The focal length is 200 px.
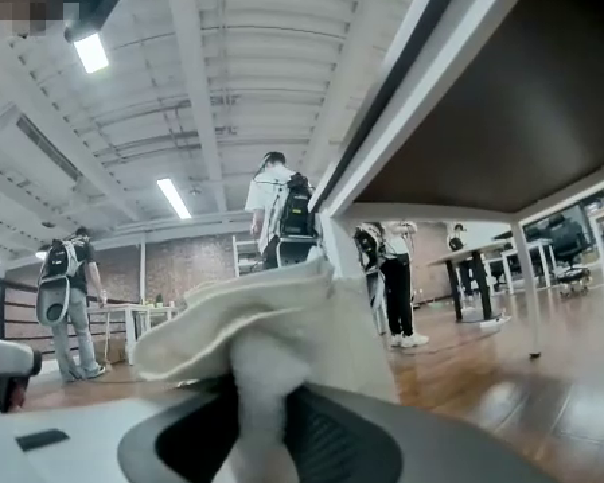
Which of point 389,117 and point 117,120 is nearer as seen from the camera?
point 389,117

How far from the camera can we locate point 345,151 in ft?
1.211

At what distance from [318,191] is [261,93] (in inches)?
99.10

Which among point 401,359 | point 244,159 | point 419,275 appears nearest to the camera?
point 401,359

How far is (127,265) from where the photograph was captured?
349.7 centimetres

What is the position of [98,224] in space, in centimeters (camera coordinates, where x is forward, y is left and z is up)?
(331.1, 458.9, 60.6)

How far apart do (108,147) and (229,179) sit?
6.629 feet

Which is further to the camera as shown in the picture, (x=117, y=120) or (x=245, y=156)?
(x=245, y=156)

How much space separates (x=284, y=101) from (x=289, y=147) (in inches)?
34.07

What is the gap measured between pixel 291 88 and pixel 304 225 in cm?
211.3

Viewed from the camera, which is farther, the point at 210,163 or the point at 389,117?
the point at 210,163

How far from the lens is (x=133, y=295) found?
10.918 ft

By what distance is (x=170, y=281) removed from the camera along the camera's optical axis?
368.9cm

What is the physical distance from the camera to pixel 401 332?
63.26 inches

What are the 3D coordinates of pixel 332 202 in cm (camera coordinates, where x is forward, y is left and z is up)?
(48.0, -7.2, 9.1)

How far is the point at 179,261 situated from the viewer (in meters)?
3.887

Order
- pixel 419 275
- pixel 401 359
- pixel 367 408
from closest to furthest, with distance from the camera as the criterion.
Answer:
1. pixel 367 408
2. pixel 401 359
3. pixel 419 275

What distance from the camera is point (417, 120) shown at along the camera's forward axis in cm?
24.4

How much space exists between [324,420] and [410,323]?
1866 millimetres

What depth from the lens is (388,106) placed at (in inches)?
10.74

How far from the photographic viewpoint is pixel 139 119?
1.943m

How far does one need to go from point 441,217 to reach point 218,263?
4.160 metres

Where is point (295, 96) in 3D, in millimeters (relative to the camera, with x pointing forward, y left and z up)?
(2427, 24, 1883)
